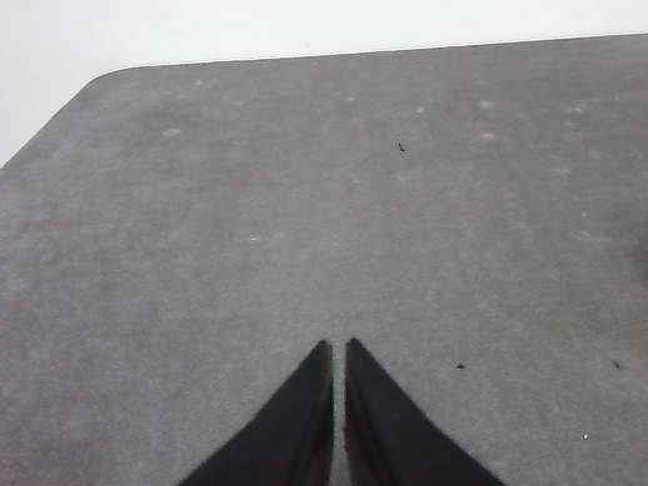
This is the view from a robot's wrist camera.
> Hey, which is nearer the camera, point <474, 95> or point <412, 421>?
Point <412, 421>.
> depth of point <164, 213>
412mm.
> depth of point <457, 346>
286mm.
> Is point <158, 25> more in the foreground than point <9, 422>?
No.
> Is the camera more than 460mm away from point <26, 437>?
No.
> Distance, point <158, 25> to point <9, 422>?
523mm.
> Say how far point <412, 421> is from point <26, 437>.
235mm.
